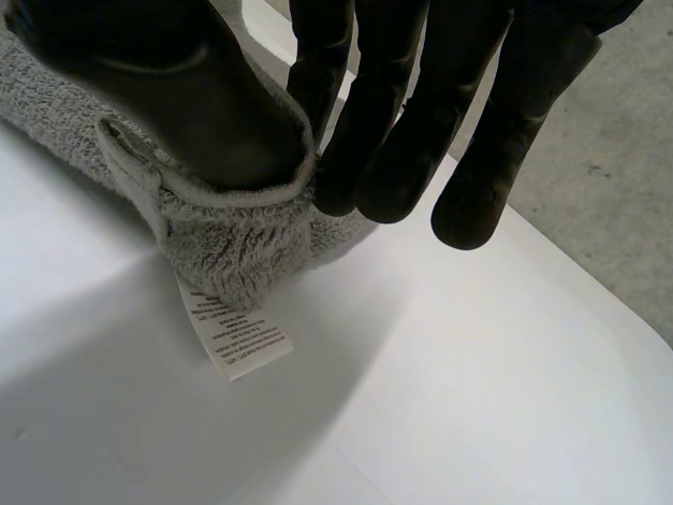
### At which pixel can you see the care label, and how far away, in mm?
(236,337), 160 millimeters

